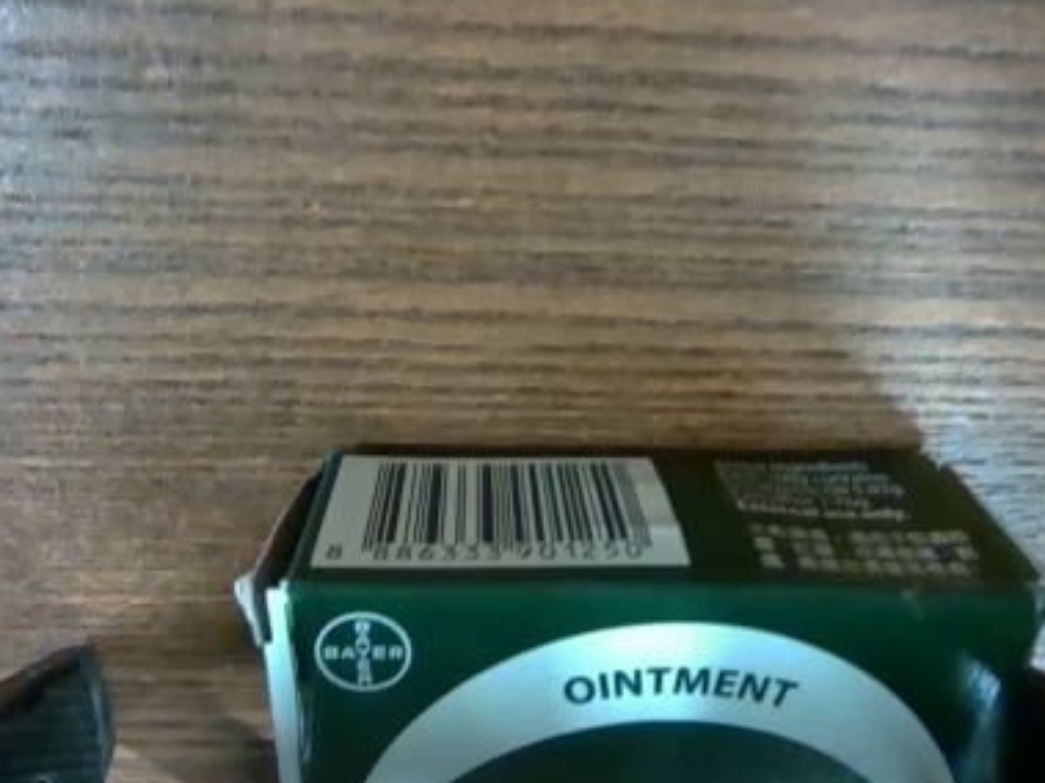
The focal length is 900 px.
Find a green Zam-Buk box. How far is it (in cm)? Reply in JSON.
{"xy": [660, 660], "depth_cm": 7.2}
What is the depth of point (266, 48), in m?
0.078
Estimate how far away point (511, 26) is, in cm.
7.9
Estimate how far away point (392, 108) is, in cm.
8.0
